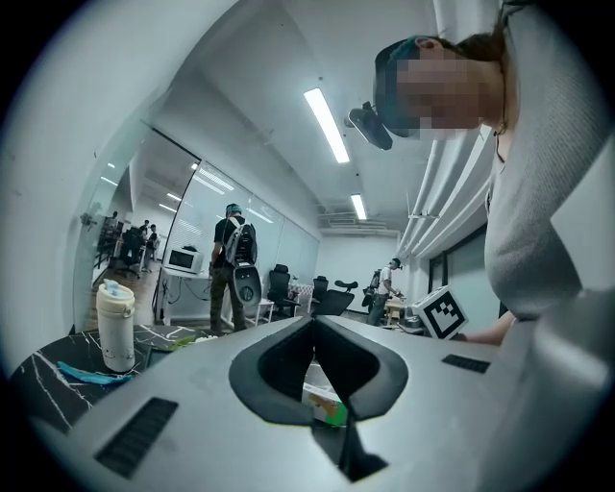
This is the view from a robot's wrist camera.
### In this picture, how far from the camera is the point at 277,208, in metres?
3.217 m.

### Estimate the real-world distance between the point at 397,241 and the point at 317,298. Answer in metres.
3.083 m.

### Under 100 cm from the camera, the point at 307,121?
No.

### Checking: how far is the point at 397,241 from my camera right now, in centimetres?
411.9 cm.

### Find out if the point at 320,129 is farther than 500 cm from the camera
No.

